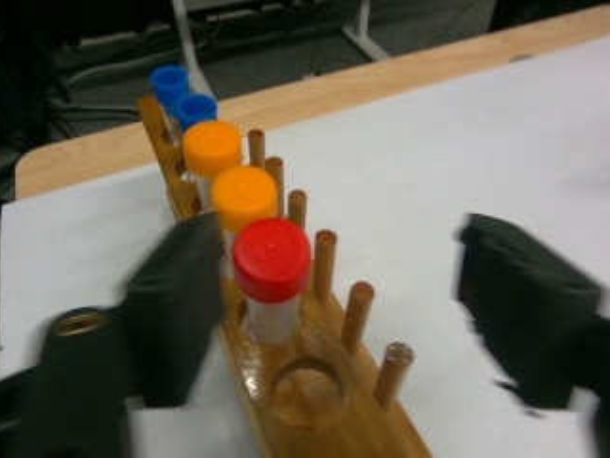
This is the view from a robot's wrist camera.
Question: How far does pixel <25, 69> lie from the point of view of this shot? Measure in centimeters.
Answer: approx. 128.4 cm

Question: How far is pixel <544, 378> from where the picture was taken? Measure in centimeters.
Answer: approx. 7.0 cm

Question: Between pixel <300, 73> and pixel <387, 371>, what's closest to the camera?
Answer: pixel <387, 371>

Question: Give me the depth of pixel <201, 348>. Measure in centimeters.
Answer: approx. 8.1 cm

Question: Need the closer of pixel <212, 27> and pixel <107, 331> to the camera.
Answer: pixel <107, 331>

